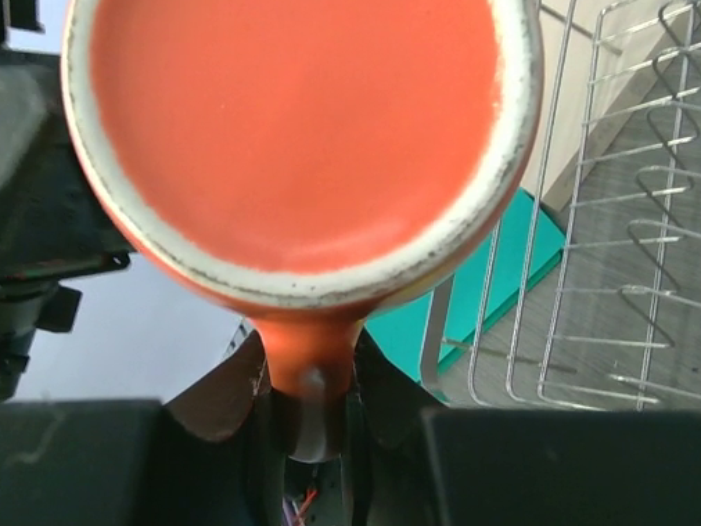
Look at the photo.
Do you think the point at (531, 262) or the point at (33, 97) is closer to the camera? the point at (33, 97)
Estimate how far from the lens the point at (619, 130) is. 15.4 in
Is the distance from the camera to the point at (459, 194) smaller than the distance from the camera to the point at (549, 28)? yes
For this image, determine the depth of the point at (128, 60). 2.5 in
